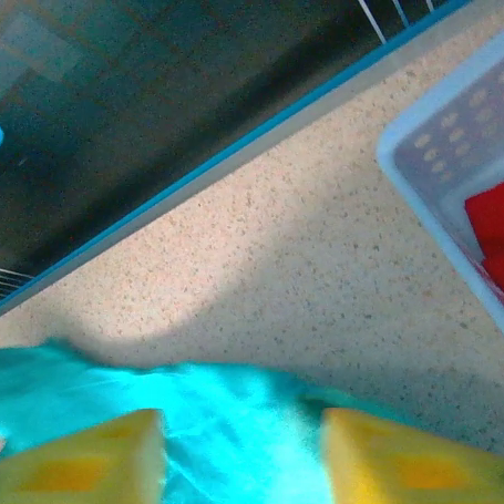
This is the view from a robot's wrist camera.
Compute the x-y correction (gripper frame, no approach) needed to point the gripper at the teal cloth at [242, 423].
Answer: right by 0.001m, then down by 0.164m
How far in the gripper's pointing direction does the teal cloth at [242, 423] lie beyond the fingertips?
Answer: 0.162m
